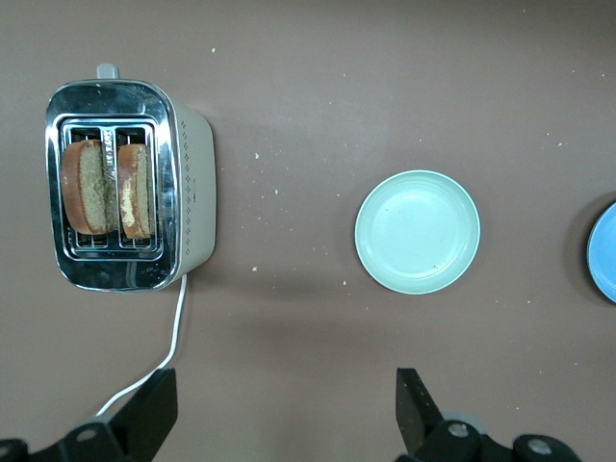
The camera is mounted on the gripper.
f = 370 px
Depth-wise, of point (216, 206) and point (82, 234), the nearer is point (82, 234).
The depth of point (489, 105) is 58.5 cm.
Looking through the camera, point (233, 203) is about 61.0 cm away.
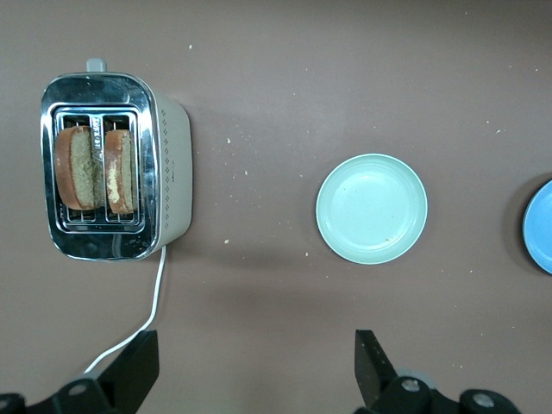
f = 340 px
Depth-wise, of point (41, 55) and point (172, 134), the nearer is point (172, 134).
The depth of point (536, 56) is 57.9 cm.
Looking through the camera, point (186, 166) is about 56.6 cm away.
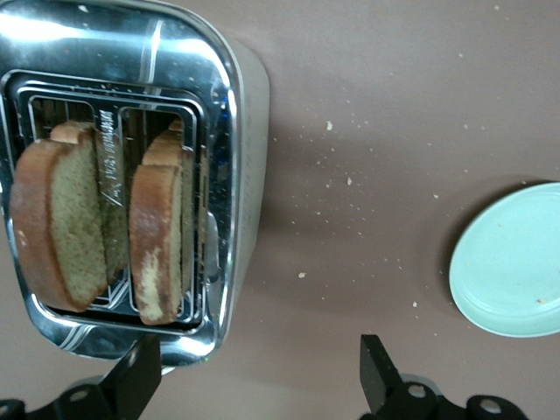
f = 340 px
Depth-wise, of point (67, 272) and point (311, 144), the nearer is point (67, 272).
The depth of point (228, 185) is 20.2 cm.
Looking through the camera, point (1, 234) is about 43.1 cm away.
